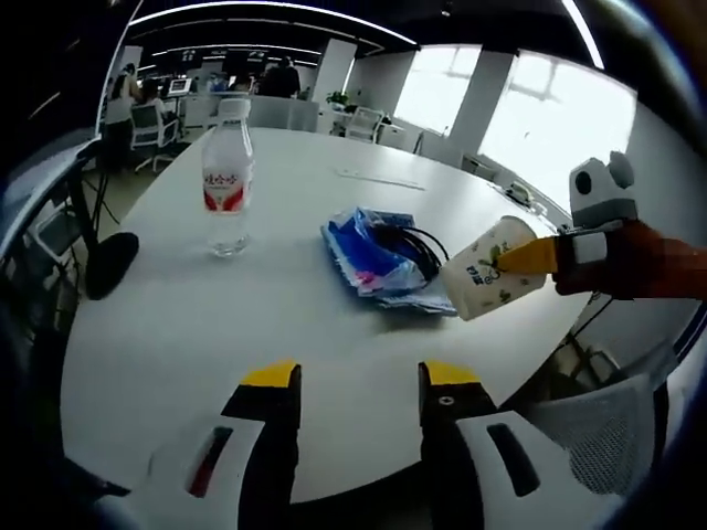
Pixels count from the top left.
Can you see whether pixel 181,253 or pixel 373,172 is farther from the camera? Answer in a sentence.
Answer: Comparing pixel 373,172 and pixel 181,253, the more distant object is pixel 373,172.
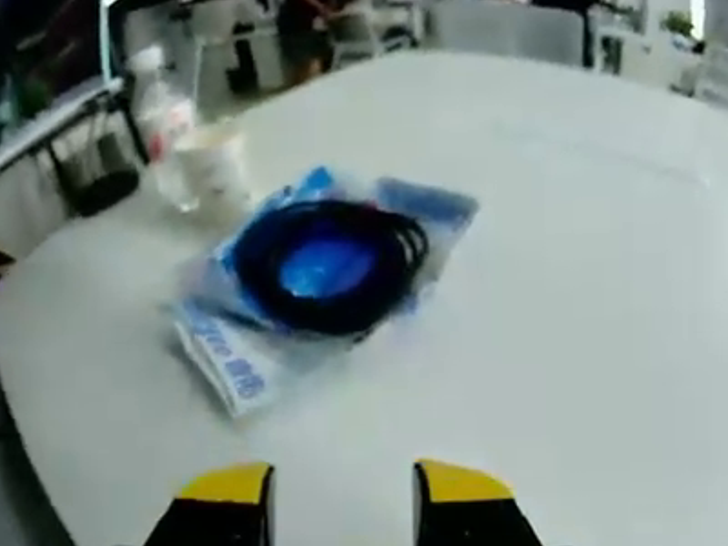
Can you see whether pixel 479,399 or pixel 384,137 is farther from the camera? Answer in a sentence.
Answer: Comparing pixel 384,137 and pixel 479,399, the more distant object is pixel 384,137.
